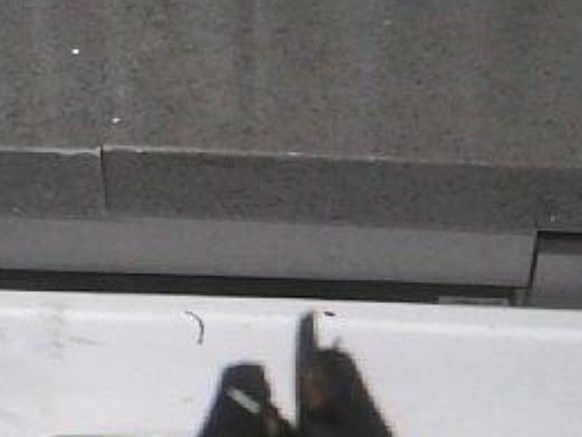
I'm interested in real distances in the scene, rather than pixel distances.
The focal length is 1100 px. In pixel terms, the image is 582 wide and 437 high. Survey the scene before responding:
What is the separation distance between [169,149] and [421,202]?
0.129 m

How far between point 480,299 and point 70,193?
8.95 inches

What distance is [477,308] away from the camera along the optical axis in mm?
598

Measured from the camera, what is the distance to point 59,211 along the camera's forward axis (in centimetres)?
56.2

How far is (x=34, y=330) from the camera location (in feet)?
1.883

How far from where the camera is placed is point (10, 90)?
590mm

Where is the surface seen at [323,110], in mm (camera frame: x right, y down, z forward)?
(17, -57, 582)

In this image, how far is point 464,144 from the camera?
0.555 metres

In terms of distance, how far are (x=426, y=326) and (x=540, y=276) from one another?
0.068m

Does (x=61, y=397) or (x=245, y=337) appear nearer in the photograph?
(x=61, y=397)

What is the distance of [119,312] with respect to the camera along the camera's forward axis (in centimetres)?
58.8

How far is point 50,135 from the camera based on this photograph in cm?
55.3

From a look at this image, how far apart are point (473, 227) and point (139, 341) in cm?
18.3

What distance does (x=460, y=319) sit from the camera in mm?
589

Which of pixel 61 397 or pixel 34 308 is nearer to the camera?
pixel 61 397

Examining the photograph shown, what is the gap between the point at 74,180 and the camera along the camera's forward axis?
550 mm

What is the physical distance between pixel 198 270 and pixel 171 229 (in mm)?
31

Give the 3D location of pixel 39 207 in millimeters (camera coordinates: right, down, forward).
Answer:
(-128, -6, 560)

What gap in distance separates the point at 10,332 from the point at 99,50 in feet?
0.561

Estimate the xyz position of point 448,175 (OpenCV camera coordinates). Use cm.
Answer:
(7.8, -2.1, 54.4)
